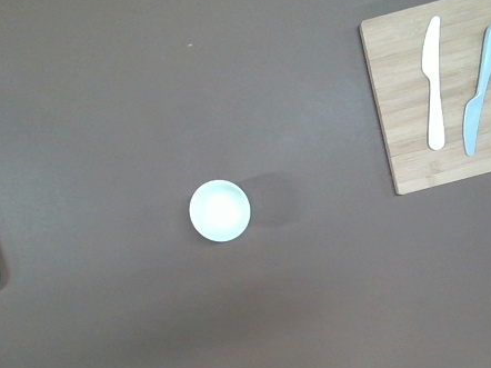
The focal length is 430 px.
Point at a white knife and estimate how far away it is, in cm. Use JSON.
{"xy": [430, 51], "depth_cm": 57.0}
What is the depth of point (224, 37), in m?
0.576
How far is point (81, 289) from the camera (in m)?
0.629
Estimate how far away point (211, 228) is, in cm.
54.4
